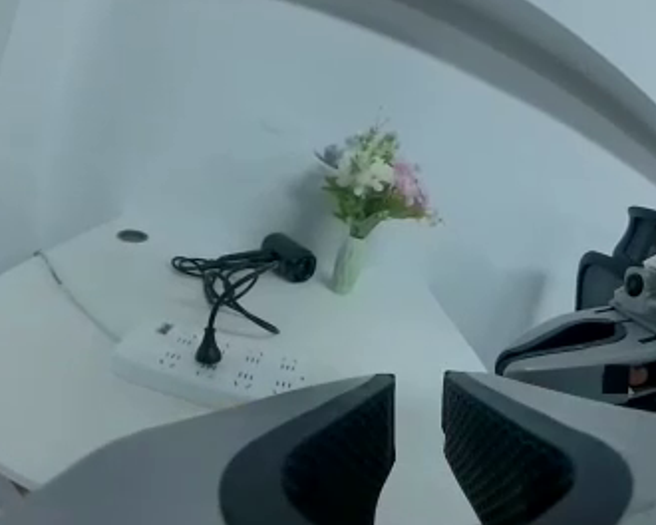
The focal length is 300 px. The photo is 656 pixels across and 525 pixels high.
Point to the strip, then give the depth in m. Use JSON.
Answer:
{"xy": [231, 372], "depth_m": 0.351}

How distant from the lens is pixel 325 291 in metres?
0.658

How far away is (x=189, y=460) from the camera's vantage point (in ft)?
0.206

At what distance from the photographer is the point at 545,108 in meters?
0.621

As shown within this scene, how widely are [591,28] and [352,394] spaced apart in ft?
2.910

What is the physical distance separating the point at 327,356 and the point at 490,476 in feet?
1.302

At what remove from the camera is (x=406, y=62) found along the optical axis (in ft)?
1.963

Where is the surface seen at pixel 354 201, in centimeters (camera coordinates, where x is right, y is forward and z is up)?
(4.7, 55.5, 11.2)

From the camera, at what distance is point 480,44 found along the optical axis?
57.0cm

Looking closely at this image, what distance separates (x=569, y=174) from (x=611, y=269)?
329 millimetres

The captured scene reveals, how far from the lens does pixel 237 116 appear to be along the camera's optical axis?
2.135 ft

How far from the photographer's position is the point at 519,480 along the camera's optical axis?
0.201 feet

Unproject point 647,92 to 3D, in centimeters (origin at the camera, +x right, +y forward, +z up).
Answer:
(84.3, 43.0, 45.7)

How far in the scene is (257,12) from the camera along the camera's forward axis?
1.853ft

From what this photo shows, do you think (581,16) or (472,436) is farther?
(581,16)

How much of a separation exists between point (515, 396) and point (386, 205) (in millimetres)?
499

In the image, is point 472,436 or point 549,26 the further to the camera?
point 549,26

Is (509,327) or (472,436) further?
(509,327)
